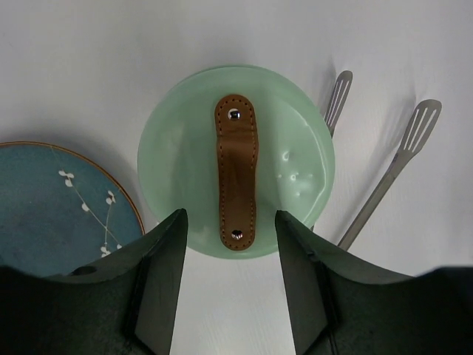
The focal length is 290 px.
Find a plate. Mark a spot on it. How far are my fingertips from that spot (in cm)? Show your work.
Where the fingertips would meet: at (233, 217), depth ~ 14.9 cm
Plate: at (178, 171), depth ~ 15.4 cm
Ahead = object depth - fingertip depth = 15.4 - 14.9 = 0.5 cm
Right of the fingertips ~ -3.0 cm
Down from the fingertips ~ -2.4 cm
Distance = sqrt(ahead**2 + right**2 + down**2) = sqrt(0.5**2 + (-3.0)**2 + (-2.4)**2) = 3.9 cm
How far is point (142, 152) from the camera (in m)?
0.155
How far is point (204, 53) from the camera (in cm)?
28.2
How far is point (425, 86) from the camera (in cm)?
29.9
